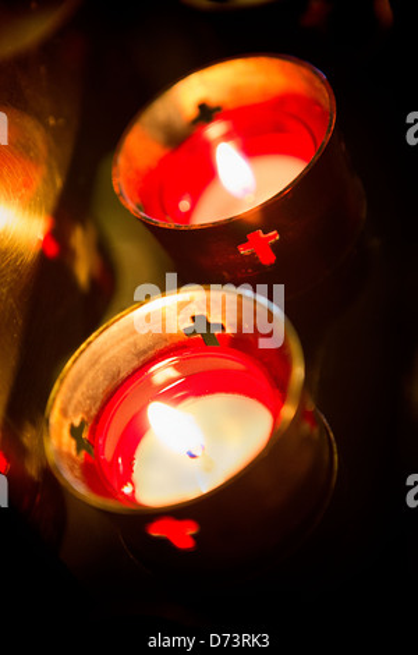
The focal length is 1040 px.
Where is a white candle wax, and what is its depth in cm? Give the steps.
Pixel: (219, 455)
Endpoints: (135, 495), (265, 407)
Span in pixels = sqrt((265 - 135)^2 + (495 - 407)^2) = 157 px
Real span ≈ 4.0 cm
Distance = focal length * real span / span in pixels = 1040 * 4.0 / 157 = 26.5 cm
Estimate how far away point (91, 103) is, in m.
0.362
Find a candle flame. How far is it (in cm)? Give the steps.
Pixel: (234, 172)
Endpoints: (219, 144), (248, 197)
Span in pixels = sqrt((248 - 219)^2 + (197 - 144)^2) = 60 px
Real span ≈ 1.8 cm
Distance = focal length * real span / span in pixels = 1040 * 1.8 / 60 = 31.2 cm
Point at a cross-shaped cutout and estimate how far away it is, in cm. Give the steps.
Pixel: (174, 531)
Endpoints: (148, 524), (194, 538)
Span in pixels = sqrt((194 - 148)^2 + (538 - 524)^2) = 48 px
Real span ≈ 1.0 cm
Distance = focal length * real span / span in pixels = 1040 * 1.0 / 48 = 21.7 cm
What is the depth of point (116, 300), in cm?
31.1
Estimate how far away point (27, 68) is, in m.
0.321
